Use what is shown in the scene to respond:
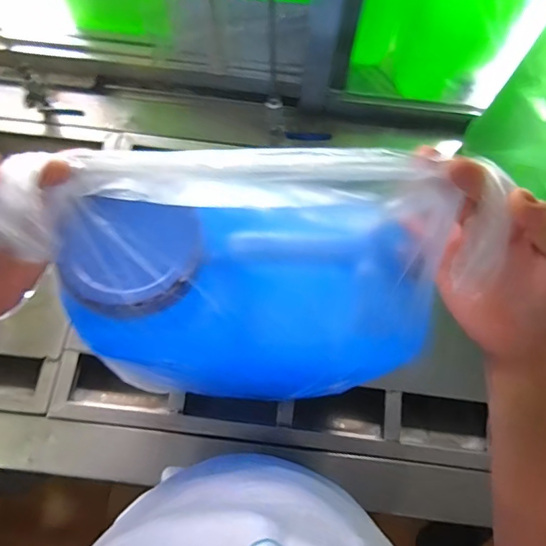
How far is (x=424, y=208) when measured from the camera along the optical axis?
327 millimetres

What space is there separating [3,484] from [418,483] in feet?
3.789

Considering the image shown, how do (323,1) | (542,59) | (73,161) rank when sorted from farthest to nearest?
1. (323,1)
2. (542,59)
3. (73,161)

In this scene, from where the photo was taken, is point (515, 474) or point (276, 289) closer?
point (515, 474)

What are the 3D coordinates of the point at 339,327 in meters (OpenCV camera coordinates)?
(0.059, 0.048, 0.407)

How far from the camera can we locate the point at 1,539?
4.156ft

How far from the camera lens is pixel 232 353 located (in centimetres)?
43.3

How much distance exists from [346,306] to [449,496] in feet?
1.398

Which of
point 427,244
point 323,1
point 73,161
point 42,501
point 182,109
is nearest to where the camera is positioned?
point 73,161

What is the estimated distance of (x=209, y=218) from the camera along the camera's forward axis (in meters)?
0.354

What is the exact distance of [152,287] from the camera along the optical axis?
13.92 inches

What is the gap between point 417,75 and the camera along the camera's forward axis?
2.746ft

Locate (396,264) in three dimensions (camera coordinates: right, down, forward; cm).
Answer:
(9.6, -0.7, 35.7)

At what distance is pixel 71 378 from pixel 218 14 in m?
0.664

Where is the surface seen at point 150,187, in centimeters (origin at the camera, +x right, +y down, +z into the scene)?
(-8.7, -6.1, 32.8)

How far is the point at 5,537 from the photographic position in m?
1.269

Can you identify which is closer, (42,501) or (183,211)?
(183,211)

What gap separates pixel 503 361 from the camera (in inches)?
12.46

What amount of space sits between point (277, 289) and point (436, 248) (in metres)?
0.134

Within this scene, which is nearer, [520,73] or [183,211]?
[183,211]

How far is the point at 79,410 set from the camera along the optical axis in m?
0.737

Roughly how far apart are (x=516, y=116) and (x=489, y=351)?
0.415 meters

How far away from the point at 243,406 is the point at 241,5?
679mm
